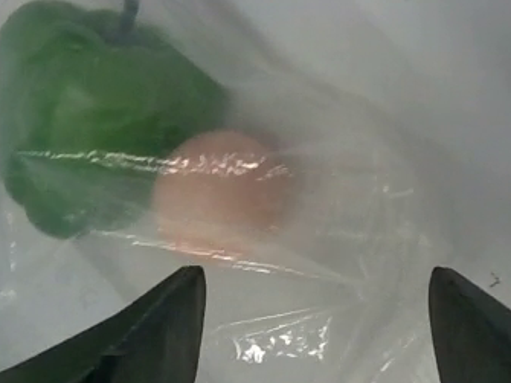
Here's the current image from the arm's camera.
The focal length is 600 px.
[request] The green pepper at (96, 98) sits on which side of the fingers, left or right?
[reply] left
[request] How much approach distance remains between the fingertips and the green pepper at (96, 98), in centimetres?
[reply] 7.7
